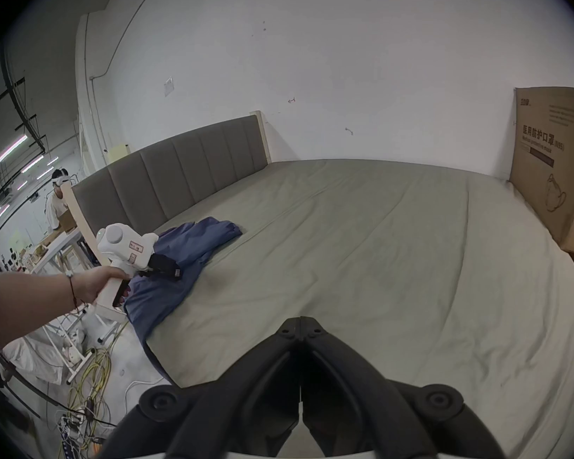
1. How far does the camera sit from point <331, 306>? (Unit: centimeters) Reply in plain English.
The distance between the lens and point <331, 306> is 30 cm.
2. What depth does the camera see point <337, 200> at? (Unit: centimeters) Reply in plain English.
From the lens, point <337, 200> is about 62 cm away.
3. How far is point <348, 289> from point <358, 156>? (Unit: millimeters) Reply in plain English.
The distance from point <348, 289> to point <358, 156> is 936 mm.
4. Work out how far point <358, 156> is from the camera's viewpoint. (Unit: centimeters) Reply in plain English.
Point <358, 156> sits 104 cm from the camera.
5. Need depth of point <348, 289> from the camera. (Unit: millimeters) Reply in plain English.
The camera is separated from point <348, 289> by 322 mm.
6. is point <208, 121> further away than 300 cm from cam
No
